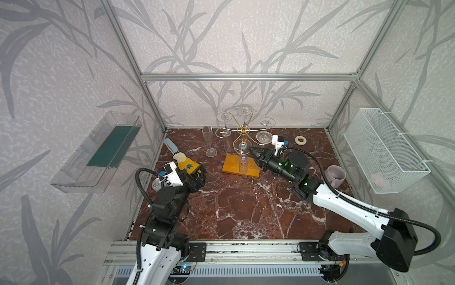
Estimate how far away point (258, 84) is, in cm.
103.3
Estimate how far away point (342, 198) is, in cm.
49.5
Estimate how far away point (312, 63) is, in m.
0.94
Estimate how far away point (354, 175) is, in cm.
103.1
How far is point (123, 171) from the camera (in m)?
0.86
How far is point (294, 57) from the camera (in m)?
0.92
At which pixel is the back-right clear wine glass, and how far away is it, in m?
(267, 122), 0.800 m
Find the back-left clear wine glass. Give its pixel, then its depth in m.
(224, 118), 0.796 m
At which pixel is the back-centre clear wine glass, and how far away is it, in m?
(243, 111), 0.830 m
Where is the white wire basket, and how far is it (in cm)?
(391, 161), 63.6 cm
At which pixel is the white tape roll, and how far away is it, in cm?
(299, 140), 116.2 cm
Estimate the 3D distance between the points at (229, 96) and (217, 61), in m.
0.23
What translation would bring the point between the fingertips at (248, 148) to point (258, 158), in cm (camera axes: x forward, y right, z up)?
-4.8, 3.6, -3.4
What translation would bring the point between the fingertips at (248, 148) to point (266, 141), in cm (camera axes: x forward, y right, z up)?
3.7, 7.5, 2.6
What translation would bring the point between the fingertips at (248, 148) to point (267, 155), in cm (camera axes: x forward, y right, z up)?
-7.5, 6.5, -2.3
